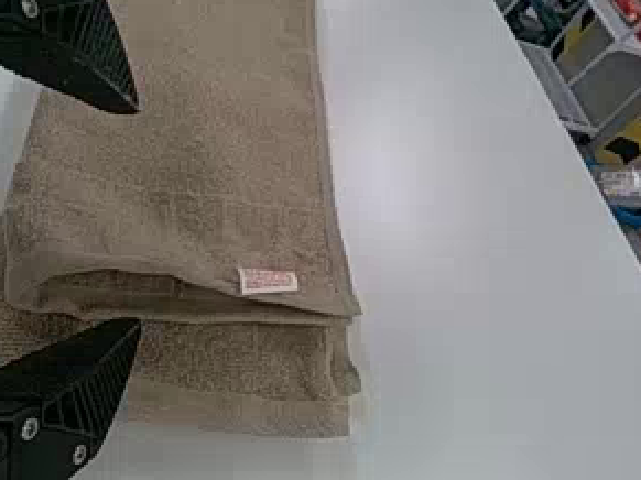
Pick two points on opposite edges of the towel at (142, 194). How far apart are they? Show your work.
Actual span ≈ 17.1 cm
Edges: (9, 194), (331, 194)
Apparent span = 331 - 9 = 322 px
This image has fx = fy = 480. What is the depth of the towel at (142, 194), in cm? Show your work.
Distance from the camera = focal length * actual span / apparent span = 480 * 17.1 / 322 = 25.5 cm
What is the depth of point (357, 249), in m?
0.299
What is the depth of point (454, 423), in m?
0.259
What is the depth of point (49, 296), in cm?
20.8
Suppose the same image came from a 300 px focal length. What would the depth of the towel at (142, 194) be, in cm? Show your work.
Distance from the camera = focal length * actual span / apparent span = 300 * 17.1 / 322 = 15.9 cm
